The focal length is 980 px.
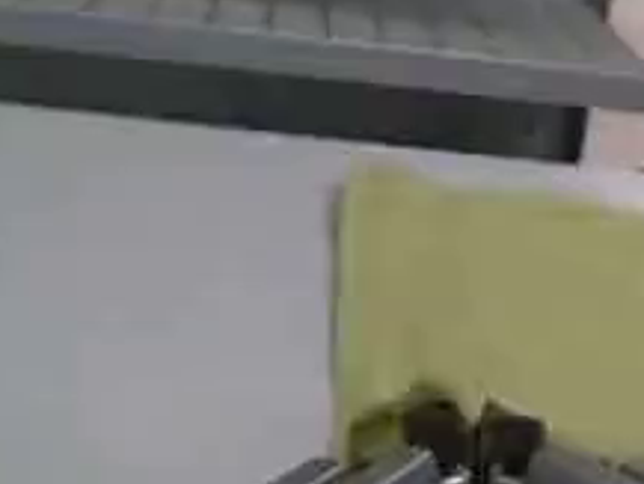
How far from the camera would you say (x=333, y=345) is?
0.341 m

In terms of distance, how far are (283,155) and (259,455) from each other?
236 millimetres

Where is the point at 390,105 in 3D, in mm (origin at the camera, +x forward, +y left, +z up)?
(1309, -94, 184)

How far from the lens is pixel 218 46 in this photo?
94.4 centimetres

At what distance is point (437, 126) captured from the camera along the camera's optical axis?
1.330 metres

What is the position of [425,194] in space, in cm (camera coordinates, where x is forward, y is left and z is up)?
(46.2, -5.0, 2.3)

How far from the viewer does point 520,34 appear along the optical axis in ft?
3.469

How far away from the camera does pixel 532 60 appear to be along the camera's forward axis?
965 millimetres

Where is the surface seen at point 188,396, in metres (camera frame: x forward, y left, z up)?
(0.306, 0.040, -0.047)

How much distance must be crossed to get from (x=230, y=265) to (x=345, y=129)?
3.132 ft

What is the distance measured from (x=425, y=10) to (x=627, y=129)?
45.6 cm

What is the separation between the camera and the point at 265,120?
4.308ft

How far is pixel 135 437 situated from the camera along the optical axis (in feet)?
0.939

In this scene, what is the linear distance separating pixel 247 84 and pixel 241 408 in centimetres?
101.9

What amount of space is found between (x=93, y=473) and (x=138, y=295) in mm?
97

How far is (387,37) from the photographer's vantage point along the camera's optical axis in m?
0.981

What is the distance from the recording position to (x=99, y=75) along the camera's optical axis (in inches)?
50.50
